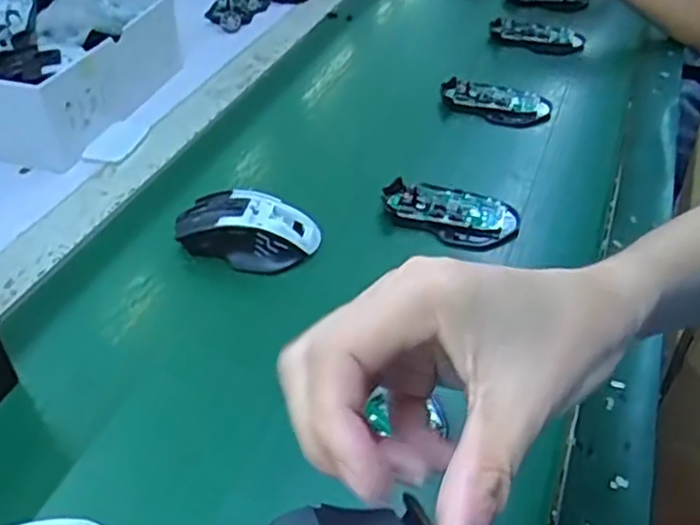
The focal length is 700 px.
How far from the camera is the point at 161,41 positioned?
2.532 feet

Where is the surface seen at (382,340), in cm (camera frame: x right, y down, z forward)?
(0.9, 2.2, 19.8)

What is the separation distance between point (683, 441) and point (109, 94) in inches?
23.68

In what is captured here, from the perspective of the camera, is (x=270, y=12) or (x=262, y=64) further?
(x=270, y=12)

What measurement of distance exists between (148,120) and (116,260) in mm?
364

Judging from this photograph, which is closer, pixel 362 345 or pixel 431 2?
pixel 362 345

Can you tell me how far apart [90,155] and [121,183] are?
0.053m

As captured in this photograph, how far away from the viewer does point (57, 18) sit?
734 millimetres

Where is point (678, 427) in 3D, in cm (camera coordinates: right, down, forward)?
(24.7, 12.4, 52.5)

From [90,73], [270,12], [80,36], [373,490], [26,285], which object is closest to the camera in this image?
[373,490]

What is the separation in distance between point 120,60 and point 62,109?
97 mm

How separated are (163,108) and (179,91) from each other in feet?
0.110

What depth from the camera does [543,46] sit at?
2.744 ft

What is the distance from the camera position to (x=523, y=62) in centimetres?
84.6

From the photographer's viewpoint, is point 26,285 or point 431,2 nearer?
point 26,285

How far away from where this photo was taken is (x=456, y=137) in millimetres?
718

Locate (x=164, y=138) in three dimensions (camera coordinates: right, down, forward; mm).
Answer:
(-185, -124, 698)

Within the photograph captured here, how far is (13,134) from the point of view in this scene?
0.647 m

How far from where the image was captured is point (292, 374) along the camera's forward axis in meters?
0.207

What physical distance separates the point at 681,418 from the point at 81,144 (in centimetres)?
57.0

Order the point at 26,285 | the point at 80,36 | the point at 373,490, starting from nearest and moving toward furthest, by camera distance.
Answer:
the point at 373,490, the point at 26,285, the point at 80,36

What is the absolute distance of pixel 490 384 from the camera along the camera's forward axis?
20.4 centimetres

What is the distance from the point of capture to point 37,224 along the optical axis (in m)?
0.591
